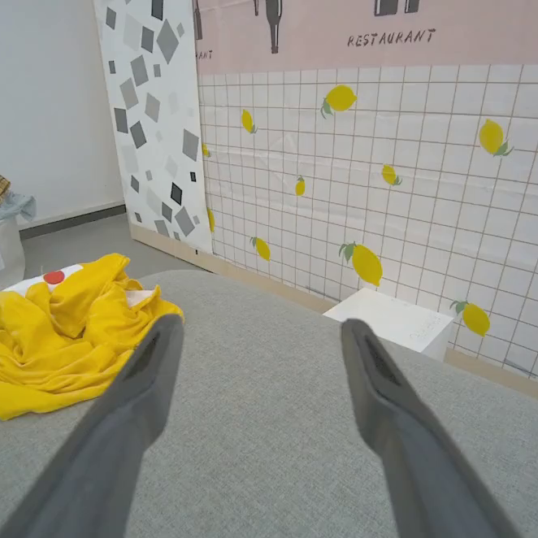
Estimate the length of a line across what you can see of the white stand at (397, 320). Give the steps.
Real size ≈ 22.7 cm
Opposite edges: (343, 300), (447, 339)
Size in pixels = √((447 - 343)² + (339 - 300)²) = 111 px
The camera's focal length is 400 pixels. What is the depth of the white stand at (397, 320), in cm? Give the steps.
Depth = focal length × real size / size in pixels = 400 × 22.7 / 111 = 81.8 cm
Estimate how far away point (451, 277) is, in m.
0.827
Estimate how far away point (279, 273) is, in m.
1.183
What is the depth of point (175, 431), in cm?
30.1
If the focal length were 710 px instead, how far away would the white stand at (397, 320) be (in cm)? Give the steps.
Depth = focal length × real size / size in pixels = 710 × 22.7 / 111 = 145.2 cm
